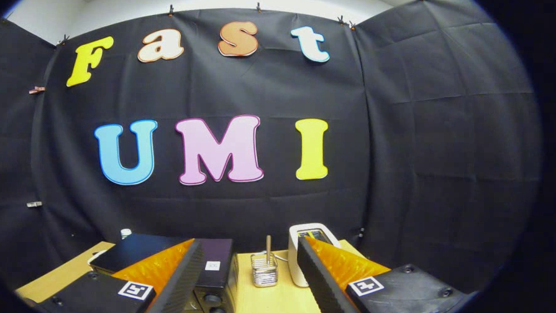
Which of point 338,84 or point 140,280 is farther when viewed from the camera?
point 338,84

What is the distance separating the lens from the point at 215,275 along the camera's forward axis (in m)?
0.318

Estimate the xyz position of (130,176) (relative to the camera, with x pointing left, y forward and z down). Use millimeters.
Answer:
(658, 741, 106)

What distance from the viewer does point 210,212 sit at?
84.1 centimetres

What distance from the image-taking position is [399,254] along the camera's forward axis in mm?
850

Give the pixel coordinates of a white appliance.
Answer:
[296, 262]

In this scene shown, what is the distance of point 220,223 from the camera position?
2.791 ft

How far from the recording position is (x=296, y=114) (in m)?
0.952

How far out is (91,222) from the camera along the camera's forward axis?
0.639 meters

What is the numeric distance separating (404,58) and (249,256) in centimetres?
131.9

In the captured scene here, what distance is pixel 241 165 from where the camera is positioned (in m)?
0.881

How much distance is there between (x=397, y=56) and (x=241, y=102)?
3.026ft

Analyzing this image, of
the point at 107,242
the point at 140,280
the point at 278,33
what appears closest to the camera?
the point at 140,280

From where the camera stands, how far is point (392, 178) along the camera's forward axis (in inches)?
37.50

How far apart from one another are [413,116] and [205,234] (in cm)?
120.5

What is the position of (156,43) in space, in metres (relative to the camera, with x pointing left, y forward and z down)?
(0.599, 0.756, -0.676)

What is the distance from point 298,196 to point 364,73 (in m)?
0.898

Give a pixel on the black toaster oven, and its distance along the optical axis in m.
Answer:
(214,281), 0.303 m

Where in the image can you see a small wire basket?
(264, 270)

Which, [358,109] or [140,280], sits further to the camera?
[358,109]
